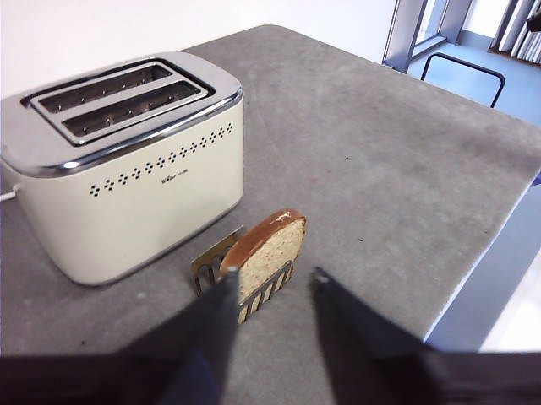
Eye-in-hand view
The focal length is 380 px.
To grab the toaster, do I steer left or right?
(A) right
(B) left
(B)

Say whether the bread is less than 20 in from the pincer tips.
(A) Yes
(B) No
(A)

